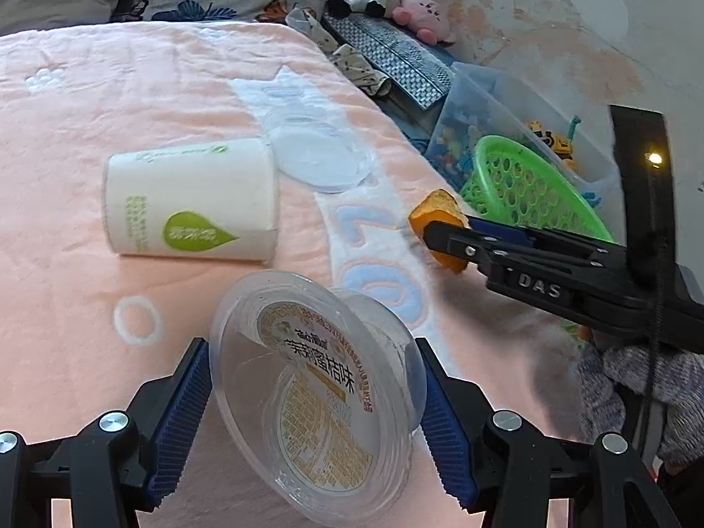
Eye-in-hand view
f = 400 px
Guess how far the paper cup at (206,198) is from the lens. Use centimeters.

17.8cm

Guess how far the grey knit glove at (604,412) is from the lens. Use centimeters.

15.5cm

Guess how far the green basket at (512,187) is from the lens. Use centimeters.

46.9cm

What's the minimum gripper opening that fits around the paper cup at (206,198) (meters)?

0.055m

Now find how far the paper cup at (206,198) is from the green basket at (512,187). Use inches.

17.1in

